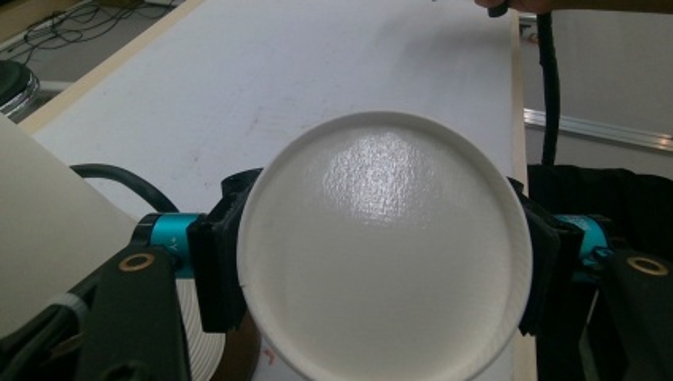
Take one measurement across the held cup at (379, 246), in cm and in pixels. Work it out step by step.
Real span: about 6.3 cm
Edge pixels: (238, 246), (529, 246)
Apparent span = 529 - 238 = 291 px
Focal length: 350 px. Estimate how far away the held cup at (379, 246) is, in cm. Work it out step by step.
Distance = focal length * real span / apparent span = 350 * 6.3 / 291 = 7.6 cm
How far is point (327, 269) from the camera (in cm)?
7.6
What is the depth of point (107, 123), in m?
0.39
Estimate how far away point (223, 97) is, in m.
0.41
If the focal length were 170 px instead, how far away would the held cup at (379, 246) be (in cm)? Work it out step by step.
Distance = focal length * real span / apparent span = 170 * 6.3 / 291 = 3.7 cm
